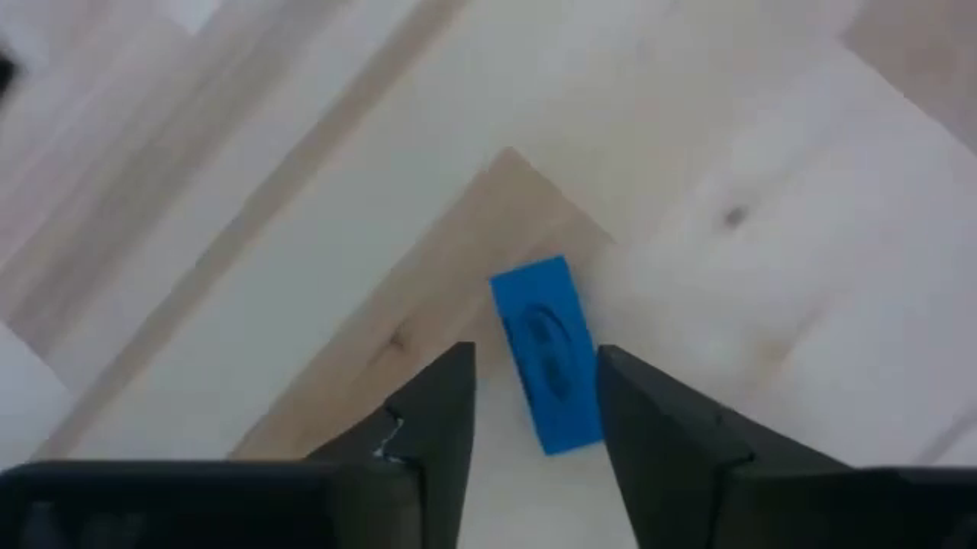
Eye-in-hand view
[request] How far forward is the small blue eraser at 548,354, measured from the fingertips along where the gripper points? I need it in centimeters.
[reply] I'd say 1.3 cm.
